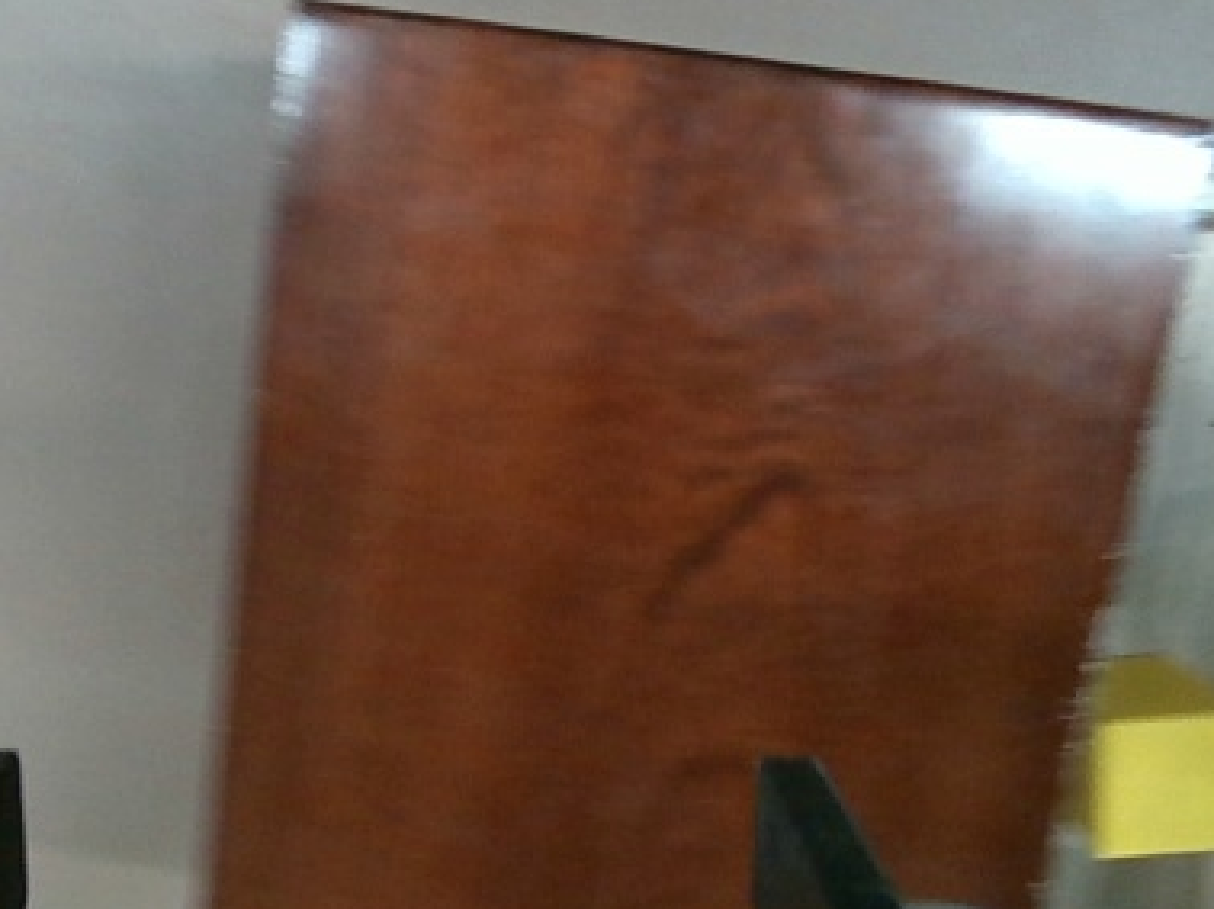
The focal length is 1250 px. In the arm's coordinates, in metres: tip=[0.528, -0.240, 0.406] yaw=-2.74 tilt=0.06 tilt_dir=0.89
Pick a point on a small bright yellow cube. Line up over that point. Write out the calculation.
Small bright yellow cube: pixel (1173, 740)
Where the gripper would land: (467, 485)
Error right in the picture ≈ 0.230 m
Error up in the picture ≈ -0.099 m
Picture right, in the arm's axes = (cos(yaw), sin(yaw)) = (cos(-2.74), sin(-2.74)) = (-0.920, -0.391)
Picture up, in the arm's axes = (-sin(yaw), cos(yaw)) = (0.391, -0.920)
Move = error right × picture right + error up × picture up = 0.230 × (-0.920, -0.391) + (-0.099) × (0.391, -0.920) = (-0.250, 0.001) m
Target = tip + move = (0.528, -0.240) + (-0.250, 0.001) = (0.278, -0.239) m
Length of the move = √((-0.250)² + 0.001²) = 0.250 m
Lined up before the move (within 0.02 m)? 0.250 ≥ 0.02, so no
